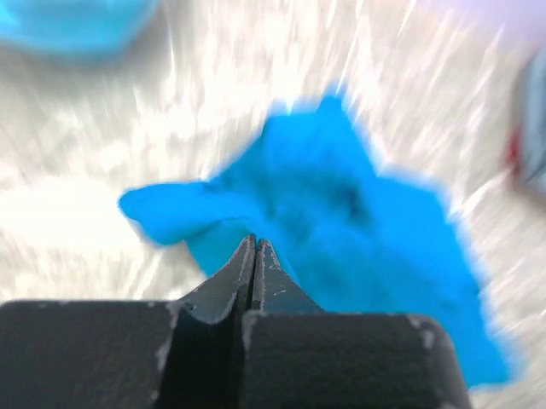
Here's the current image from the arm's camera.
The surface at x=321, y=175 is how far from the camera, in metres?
Looks like 0.303 m.
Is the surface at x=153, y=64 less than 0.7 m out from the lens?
Yes
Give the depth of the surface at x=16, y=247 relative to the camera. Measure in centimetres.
I'd estimate 25.1 cm.
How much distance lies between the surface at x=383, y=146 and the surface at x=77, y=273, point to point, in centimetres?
approx 33.7 cm
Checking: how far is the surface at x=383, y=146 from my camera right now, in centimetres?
Around 39.1 cm.
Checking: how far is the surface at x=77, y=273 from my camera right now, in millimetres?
About 261 mm from the camera.
